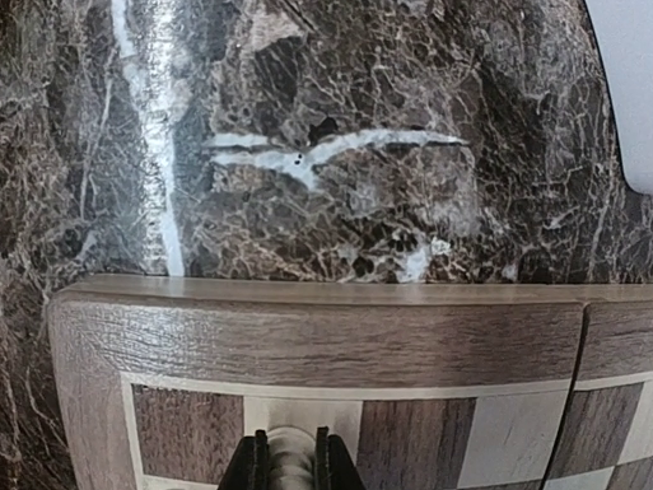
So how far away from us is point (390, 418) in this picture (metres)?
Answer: 0.103 m.
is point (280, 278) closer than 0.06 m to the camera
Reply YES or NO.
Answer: NO.
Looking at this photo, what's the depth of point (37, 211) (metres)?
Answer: 0.118 m.
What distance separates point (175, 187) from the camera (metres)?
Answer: 0.119 m.
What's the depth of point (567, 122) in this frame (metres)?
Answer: 0.119 m.
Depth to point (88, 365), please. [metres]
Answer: 0.101 m.
